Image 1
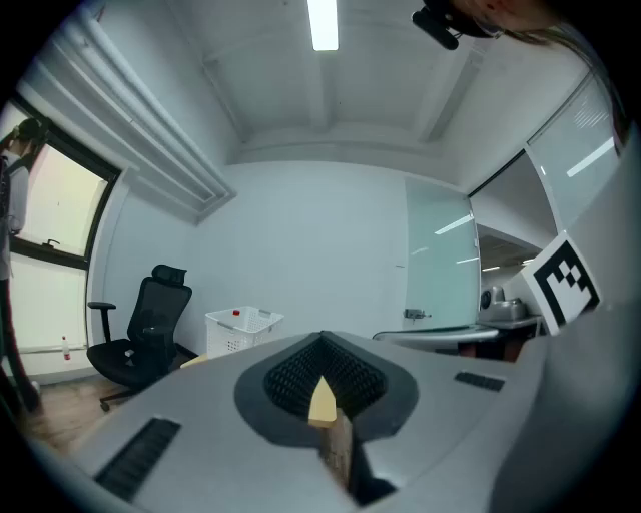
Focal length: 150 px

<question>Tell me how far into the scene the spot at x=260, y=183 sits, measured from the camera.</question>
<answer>I'd say 1.63 metres.</answer>
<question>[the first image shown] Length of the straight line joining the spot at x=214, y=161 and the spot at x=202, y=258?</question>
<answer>It comes to 1.27 metres.</answer>
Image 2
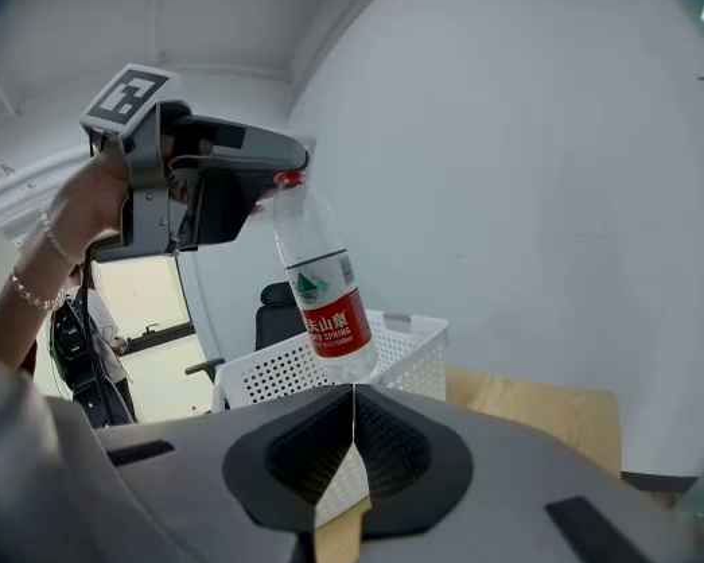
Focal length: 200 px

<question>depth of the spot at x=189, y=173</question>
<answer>It's about 0.13 metres away.</answer>
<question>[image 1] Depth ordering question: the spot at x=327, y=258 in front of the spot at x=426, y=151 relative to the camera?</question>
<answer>yes</answer>
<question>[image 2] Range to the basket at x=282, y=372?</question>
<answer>0.39 metres or so.</answer>
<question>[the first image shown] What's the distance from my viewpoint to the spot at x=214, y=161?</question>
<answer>Its depth is about 1.54 metres.</answer>
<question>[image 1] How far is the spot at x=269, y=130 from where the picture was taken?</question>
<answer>It's 1.98 metres away.</answer>
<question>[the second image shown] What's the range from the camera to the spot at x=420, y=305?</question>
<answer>Looks like 0.97 metres.</answer>
